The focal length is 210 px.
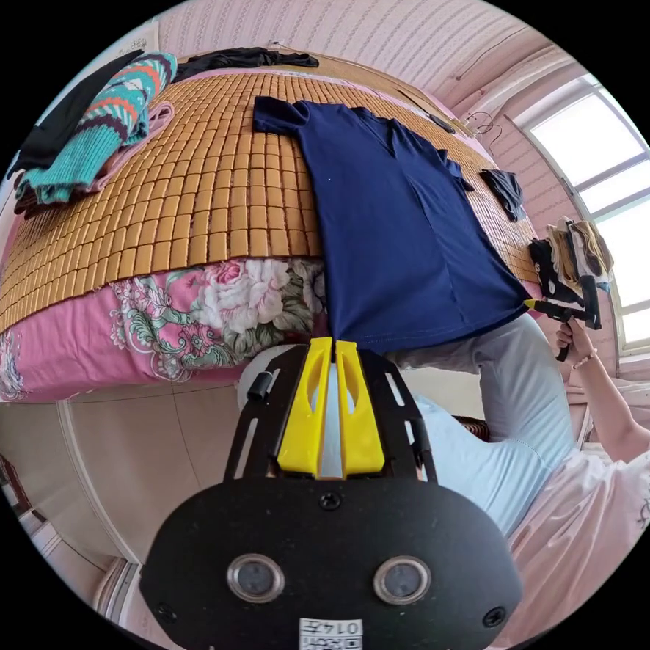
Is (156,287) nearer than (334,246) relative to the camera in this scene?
Yes

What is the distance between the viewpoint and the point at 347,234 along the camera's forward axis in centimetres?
32.0

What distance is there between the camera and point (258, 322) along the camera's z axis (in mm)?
262

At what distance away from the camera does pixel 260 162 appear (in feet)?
0.98

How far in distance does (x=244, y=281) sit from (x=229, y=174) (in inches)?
8.14

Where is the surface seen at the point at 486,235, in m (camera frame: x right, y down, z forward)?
(0.481, -0.282, 0.474)

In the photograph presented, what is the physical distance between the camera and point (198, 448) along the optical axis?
68.3 cm

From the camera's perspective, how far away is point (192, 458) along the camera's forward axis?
661 mm

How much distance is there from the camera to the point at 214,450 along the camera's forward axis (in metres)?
0.70

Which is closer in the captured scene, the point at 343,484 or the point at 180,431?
the point at 343,484

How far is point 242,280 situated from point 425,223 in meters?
0.39

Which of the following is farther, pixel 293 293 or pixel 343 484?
pixel 293 293

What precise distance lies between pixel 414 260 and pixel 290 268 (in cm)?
22.6

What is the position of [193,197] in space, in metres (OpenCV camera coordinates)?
(-0.211, -0.204, 0.257)

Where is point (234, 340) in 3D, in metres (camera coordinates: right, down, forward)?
(-0.120, 0.019, 0.258)

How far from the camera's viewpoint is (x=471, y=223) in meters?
0.47

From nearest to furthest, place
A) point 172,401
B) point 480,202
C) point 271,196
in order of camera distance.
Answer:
1. point 271,196
2. point 480,202
3. point 172,401

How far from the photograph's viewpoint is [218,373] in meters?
0.29

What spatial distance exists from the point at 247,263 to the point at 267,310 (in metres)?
0.07

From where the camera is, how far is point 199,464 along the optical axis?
0.67 meters

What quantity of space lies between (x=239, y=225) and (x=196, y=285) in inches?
4.05

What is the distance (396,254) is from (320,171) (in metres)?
0.22

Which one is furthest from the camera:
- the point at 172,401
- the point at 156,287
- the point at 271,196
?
the point at 172,401
